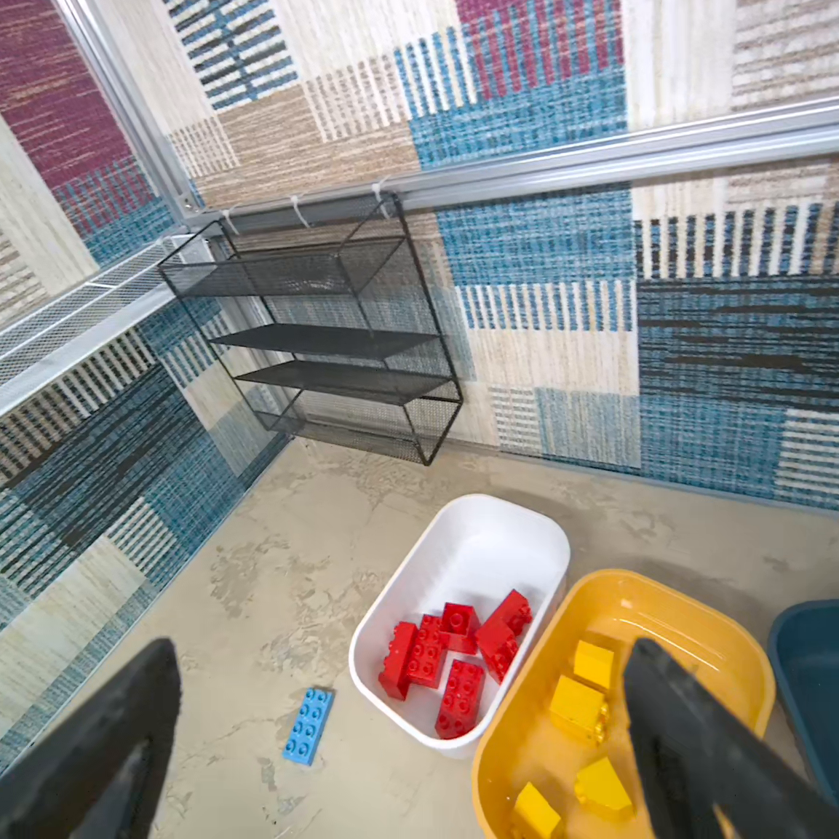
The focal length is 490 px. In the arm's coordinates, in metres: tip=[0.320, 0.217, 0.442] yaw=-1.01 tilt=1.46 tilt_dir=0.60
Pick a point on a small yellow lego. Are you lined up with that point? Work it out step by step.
Small yellow lego: pixel (578, 704)
Going straight down, the gripper lands: below the picture
Gap right in the picture ≈ 0.045 m
Gap up in the picture ≈ 0.170 m
Picture right, in the arm's axes = (cos(yaw), sin(yaw)) = (cos(-1.01), sin(-1.01)) = (0.532, -0.847)
Picture up, in the arm's axes = (-sin(yaw), cos(yaw)) = (0.847, 0.532)
Move = gap right × picture right + gap up × picture up = 0.045 × (0.532, -0.847) + 0.170 × (0.847, 0.532) = (0.168, 0.052) m
Target = tip + move = (0.320, 0.217) + (0.168, 0.052) = (0.488, 0.269) m
Distance to move = √(0.168² + 0.052²) = 0.176 m
Lined up (within 0.02 m)? 0.176 ≥ 0.02, so no
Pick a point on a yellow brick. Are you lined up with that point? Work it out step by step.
Yellow brick: pixel (529, 807)
Going straight down, the gripper lands: below the picture
Gap right in the picture ≈ -0.013 m
Gap up in the picture ≈ 0.107 m
Picture right, in the arm's axes = (cos(yaw), sin(yaw)) = (cos(-1.01), sin(-1.01)) = (0.532, -0.847)
Picture up, in the arm's axes = (-sin(yaw), cos(yaw)) = (0.847, 0.532)
Move = gap right × picture right + gap up × picture up = -0.013 × (0.532, -0.847) + 0.107 × (0.847, 0.532) = (0.084, 0.068) m
Target = tip + move = (0.320, 0.217) + (0.084, 0.068) = (0.404, 0.285) m
Distance to move = √(0.084² + 0.068²) = 0.108 m
Lined up (within 0.02 m)? 0.108 ≥ 0.02, so no
